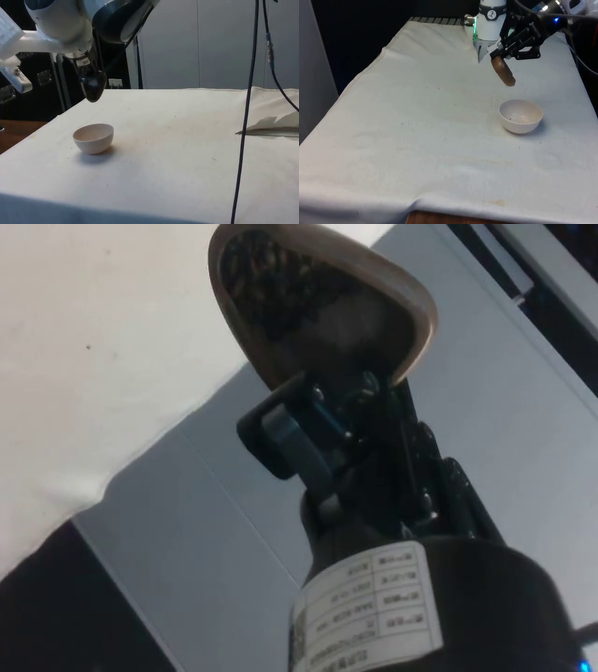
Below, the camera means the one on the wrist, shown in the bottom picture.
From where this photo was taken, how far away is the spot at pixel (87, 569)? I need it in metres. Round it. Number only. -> 1.5
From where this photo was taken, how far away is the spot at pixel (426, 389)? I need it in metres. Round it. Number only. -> 1.3
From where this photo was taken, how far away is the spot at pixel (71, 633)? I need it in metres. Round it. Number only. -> 1.4
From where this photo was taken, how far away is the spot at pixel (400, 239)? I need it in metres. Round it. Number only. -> 1.3
